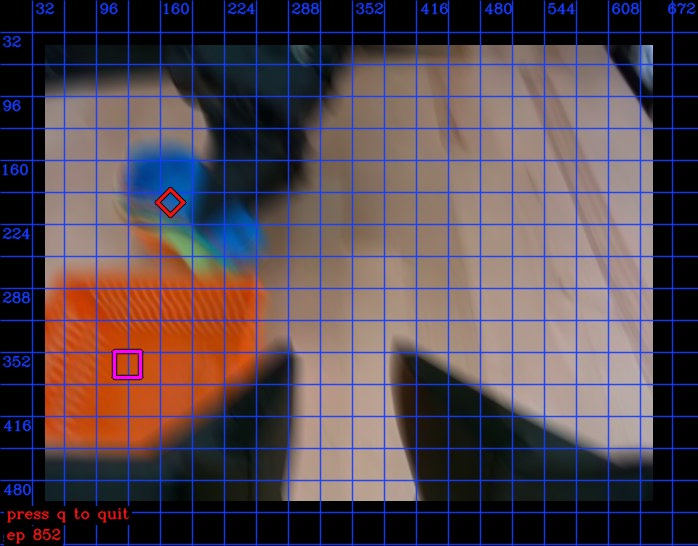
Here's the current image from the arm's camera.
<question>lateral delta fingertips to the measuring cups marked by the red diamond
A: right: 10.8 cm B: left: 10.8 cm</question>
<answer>B</answer>
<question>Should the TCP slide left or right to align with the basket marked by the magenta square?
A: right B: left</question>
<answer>B</answer>
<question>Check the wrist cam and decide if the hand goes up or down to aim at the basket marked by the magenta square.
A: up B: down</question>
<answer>B</answer>
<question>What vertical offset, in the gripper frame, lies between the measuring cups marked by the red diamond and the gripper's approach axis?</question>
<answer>up: 0.8 cm</answer>
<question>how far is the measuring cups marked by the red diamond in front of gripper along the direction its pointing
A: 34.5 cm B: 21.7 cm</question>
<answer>B</answer>
